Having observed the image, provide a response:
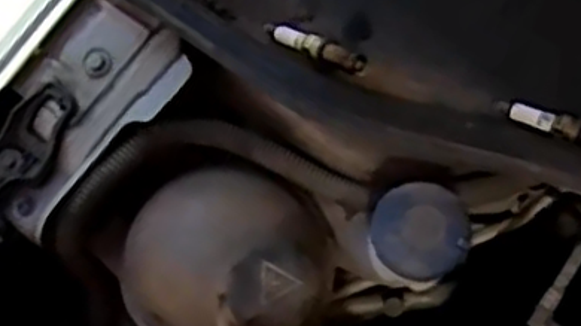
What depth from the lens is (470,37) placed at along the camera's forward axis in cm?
52.4

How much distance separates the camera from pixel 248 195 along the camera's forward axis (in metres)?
0.601

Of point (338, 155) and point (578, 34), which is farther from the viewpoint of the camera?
point (338, 155)

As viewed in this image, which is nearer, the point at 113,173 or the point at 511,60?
the point at 511,60

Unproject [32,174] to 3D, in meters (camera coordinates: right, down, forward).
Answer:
(-0.172, 0.008, 0.627)

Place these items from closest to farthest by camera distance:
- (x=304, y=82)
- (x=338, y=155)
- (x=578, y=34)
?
(x=578, y=34), (x=304, y=82), (x=338, y=155)

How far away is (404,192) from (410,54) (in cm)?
8.2

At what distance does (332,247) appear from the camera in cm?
62.6

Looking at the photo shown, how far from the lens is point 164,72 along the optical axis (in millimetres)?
611

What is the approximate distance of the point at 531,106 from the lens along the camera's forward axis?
0.500 m

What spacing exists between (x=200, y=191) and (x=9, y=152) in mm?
138

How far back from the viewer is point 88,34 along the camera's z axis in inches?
24.58

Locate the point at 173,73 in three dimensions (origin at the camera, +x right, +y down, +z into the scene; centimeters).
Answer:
(-7.5, -5.8, 60.2)

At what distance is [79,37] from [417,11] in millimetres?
231

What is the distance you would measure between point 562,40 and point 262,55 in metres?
0.179

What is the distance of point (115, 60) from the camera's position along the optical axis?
2.037 feet

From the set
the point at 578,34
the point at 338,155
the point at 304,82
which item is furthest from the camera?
the point at 338,155

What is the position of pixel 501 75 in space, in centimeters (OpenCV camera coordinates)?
(11.8, -4.9, 51.1)

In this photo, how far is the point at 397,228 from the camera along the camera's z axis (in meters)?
0.525

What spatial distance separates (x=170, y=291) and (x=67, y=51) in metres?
0.174

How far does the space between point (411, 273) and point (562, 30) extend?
0.523 ft

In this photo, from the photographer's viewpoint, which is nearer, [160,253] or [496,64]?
[496,64]
